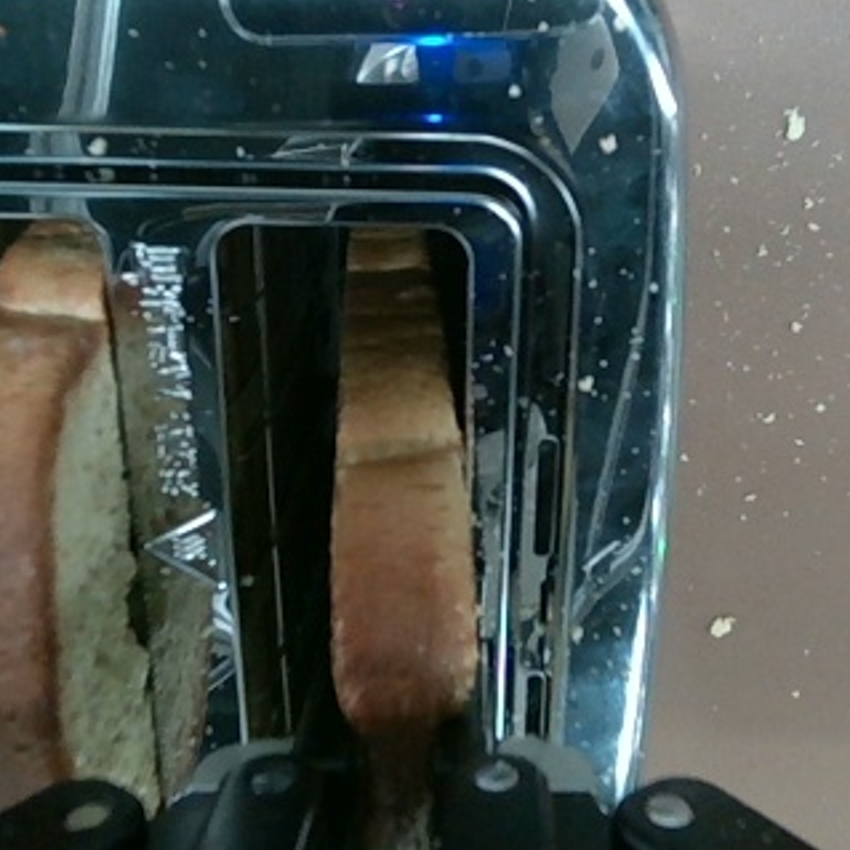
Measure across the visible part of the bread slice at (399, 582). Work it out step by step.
Physical span ≈ 1.8 cm
Endpoints: (331, 582), (475, 582)
Span in pixels = 475 − 331 = 144 px
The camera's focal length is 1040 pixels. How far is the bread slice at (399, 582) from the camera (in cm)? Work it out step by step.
Distance = focal length × physical span ÷ span in pixels = 1040 × 1.8 ÷ 144 = 13.0 cm
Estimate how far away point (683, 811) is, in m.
0.108
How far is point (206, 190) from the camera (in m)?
0.142
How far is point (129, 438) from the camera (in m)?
0.153
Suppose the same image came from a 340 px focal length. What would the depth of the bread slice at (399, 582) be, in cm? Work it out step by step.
Distance = focal length × physical span ÷ span in pixels = 340 × 1.8 ÷ 144 = 4.2 cm
